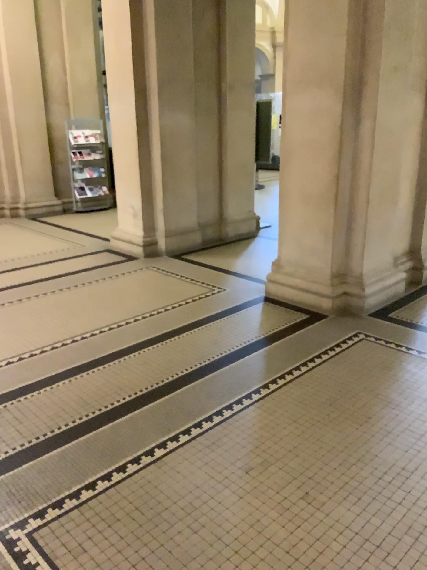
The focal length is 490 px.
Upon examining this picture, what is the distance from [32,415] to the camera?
2.67 metres

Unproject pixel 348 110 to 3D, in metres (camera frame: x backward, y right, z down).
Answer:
(-3.69, 1.03, -1.33)

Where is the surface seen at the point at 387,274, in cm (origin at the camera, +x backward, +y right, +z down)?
(-436, 155, -10)

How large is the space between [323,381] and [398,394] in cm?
43

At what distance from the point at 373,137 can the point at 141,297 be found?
2.38m

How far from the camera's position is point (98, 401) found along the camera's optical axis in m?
2.80

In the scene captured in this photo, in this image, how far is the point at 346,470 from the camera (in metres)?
2.23

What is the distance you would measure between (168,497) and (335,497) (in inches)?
27.6

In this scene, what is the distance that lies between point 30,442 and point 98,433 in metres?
0.33

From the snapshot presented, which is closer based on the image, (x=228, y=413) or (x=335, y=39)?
(x=228, y=413)

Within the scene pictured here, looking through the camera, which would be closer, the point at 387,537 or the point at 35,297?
the point at 387,537

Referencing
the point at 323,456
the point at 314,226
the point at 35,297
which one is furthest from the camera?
the point at 35,297

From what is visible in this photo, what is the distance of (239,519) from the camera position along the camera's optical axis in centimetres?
196

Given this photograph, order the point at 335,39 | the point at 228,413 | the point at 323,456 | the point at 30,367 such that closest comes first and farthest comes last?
the point at 323,456 < the point at 228,413 < the point at 30,367 < the point at 335,39

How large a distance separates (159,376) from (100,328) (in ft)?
3.07

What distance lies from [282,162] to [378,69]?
1009 mm

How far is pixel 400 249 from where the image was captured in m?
4.52

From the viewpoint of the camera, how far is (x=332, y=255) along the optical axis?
13.2ft

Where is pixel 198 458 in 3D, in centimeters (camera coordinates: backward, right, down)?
(-232, -7, 82)

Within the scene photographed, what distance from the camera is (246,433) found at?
2.51 metres

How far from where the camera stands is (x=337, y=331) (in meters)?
3.72

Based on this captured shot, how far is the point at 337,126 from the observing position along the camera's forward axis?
12.1ft

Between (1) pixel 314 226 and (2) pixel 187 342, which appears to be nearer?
(2) pixel 187 342
